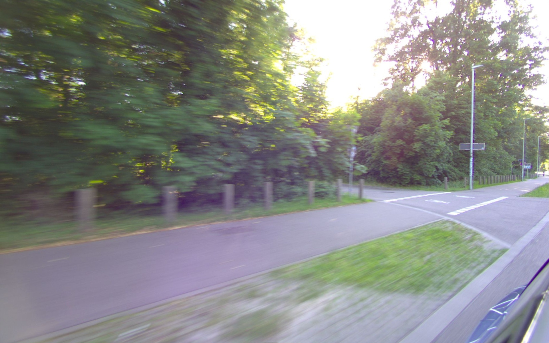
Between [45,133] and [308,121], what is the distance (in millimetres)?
9511

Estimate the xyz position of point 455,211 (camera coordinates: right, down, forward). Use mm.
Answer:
(6145, 1395, 9451)

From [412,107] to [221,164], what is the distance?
17413 millimetres

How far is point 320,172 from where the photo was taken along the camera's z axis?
40.7 ft

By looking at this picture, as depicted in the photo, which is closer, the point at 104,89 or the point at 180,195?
the point at 104,89

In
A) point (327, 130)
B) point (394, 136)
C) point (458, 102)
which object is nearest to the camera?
point (327, 130)

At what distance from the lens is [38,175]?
5.67 m

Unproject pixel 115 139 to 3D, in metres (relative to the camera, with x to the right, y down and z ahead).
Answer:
(-3.38, -0.59, 6.17)

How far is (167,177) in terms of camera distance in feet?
22.2

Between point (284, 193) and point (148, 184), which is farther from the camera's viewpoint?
point (284, 193)

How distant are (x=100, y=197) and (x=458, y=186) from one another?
870 inches

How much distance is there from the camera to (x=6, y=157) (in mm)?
5582

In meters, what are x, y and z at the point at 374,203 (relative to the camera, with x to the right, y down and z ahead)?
(3.95, 1.28, 10.85)

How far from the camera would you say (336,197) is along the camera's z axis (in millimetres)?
10919

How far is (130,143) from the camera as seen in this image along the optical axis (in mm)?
5937

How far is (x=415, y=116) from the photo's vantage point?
19.9 m

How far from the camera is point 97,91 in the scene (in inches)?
242

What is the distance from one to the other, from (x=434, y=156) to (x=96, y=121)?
20.8m

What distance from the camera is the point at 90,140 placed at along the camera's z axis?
5.49 m

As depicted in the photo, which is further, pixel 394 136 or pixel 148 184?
pixel 394 136

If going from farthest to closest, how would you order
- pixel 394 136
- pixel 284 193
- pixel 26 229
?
1. pixel 394 136
2. pixel 284 193
3. pixel 26 229

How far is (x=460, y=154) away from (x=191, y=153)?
22.4 meters

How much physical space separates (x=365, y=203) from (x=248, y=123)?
5322mm
